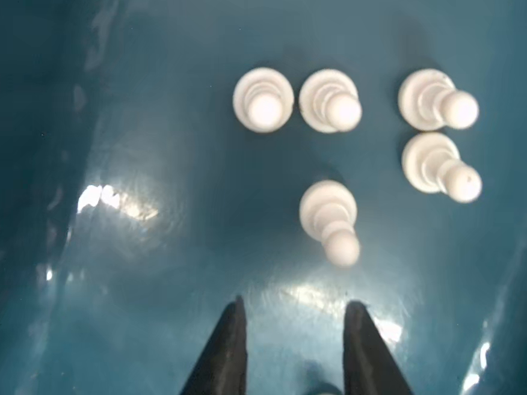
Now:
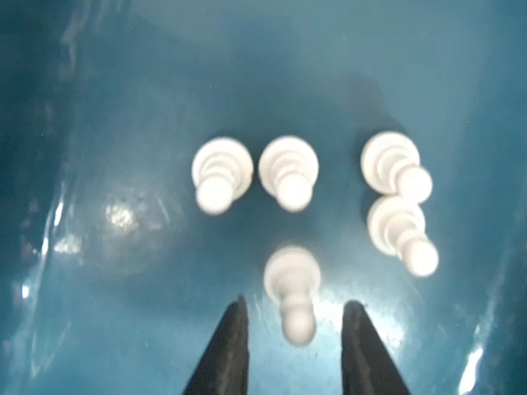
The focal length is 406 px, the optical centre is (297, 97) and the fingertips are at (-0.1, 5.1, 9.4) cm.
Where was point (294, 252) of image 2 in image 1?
[331, 185]
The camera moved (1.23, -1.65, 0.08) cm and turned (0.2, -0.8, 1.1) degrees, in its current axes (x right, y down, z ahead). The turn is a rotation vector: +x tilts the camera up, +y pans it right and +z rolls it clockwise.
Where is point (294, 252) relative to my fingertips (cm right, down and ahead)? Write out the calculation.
In image 1: (331, 185)
Lens distortion: small
Without the rotation = (331, 185) rotated by (-0.2, 0.8, -1.1) degrees = (338, 186)
Shift in y = 186 - 252 = -66 px
Pixels from centre = 186 - 97 = 89 px
Depth = (focal length * move down - pixels from centre * move ahead) / shift = (406 * (-1.65) - 89 * 0.08) / (-66) = (-669.9 - 7.12) / (-66) = -677.02 / (-66) = 10.3 cm
Right of the camera: about -0.1 cm
Down from the camera: about 3.7 cm
From the fingertips = (right, down, depth) - fingertips = (-0.1, 3.7, 10.3) - (-0.1, 5.1, 9.4) = (0.0, -1.4, 0.9) cm
If I closed now, would that point be between the fingertips? maybe
